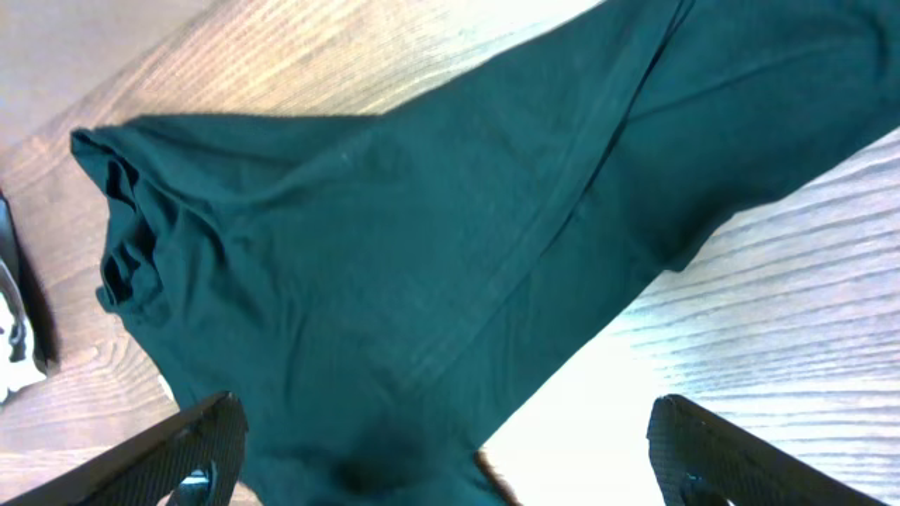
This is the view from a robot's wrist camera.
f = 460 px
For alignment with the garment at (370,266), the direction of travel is left.
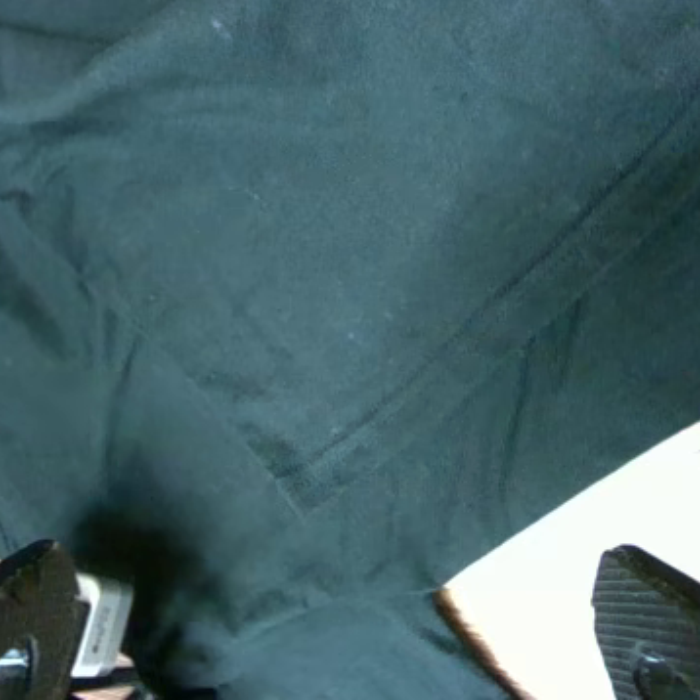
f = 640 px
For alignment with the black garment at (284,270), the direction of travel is left.
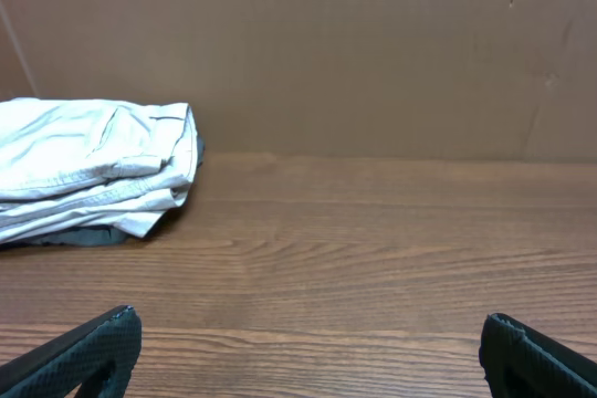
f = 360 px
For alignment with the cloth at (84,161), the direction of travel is left.
